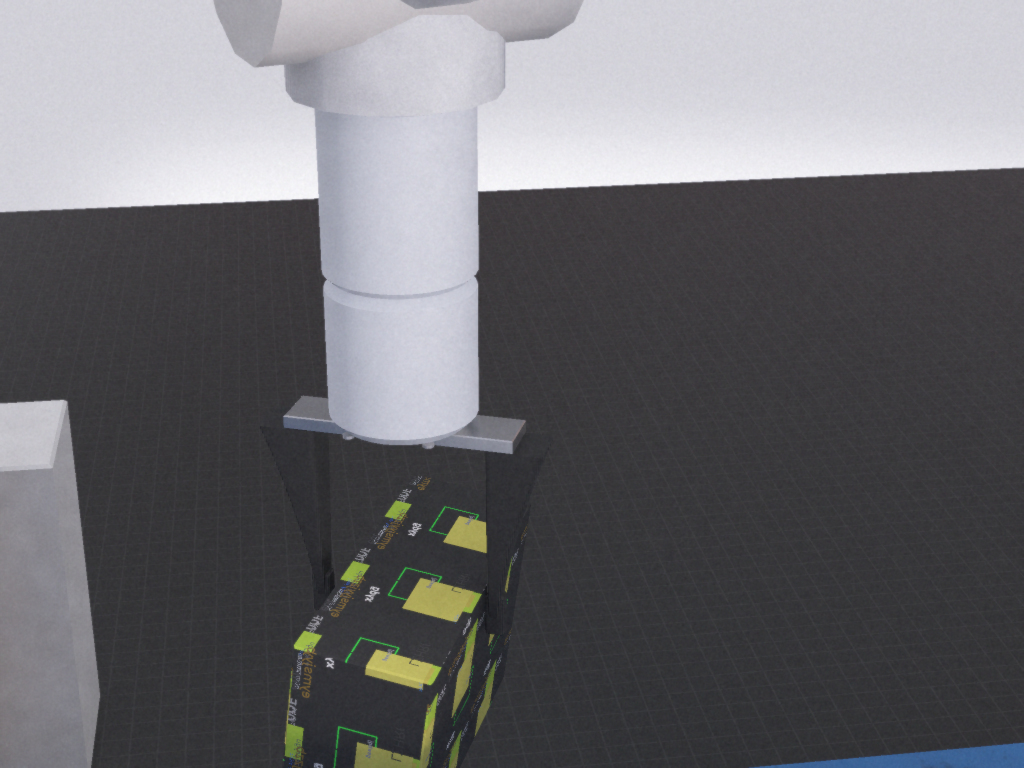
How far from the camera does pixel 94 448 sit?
10.209 ft

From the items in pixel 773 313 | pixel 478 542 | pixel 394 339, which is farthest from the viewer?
pixel 773 313

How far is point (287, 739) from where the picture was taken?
70.2cm

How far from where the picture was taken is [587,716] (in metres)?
2.338

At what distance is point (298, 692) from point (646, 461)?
2.392 m

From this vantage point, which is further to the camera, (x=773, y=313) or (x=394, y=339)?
(x=773, y=313)

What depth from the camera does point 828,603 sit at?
8.566 ft

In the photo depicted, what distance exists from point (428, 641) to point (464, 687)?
0.058m

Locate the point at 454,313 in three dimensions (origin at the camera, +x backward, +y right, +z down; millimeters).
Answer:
(-679, -23, -28)

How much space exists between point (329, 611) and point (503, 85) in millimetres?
224

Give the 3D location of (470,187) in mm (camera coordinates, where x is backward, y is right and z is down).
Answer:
(-668, -16, -76)

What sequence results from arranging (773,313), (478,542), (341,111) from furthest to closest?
(773,313) → (478,542) → (341,111)

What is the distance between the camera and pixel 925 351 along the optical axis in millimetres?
3532

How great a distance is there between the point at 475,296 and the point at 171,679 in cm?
184.5

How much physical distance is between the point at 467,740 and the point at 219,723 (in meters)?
1.606

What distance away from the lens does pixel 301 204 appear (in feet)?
14.604

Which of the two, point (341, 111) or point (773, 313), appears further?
point (773, 313)

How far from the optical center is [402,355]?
2.219ft

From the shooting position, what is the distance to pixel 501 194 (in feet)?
14.863

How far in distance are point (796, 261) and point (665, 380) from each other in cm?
79.3

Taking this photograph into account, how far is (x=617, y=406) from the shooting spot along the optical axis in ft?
10.762

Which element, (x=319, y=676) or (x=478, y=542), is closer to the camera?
(x=319, y=676)

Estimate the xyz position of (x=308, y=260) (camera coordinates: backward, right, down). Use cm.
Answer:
(-405.1, -47.6, -28.9)
